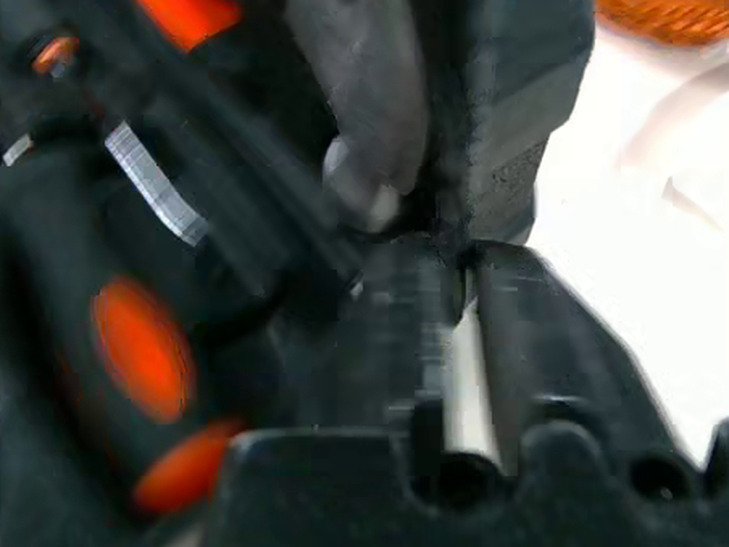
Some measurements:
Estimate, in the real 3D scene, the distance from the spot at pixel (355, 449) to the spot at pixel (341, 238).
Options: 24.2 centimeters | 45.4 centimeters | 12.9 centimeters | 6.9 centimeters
6.9 centimeters
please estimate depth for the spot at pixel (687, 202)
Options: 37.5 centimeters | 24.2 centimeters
24.2 centimeters
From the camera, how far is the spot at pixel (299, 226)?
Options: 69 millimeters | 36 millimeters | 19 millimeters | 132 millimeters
132 millimeters
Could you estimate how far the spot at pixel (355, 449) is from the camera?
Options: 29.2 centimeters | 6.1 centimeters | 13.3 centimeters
6.1 centimeters
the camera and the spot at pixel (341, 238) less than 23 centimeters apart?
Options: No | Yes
Yes
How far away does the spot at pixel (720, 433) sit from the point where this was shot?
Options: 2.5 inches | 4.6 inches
2.5 inches
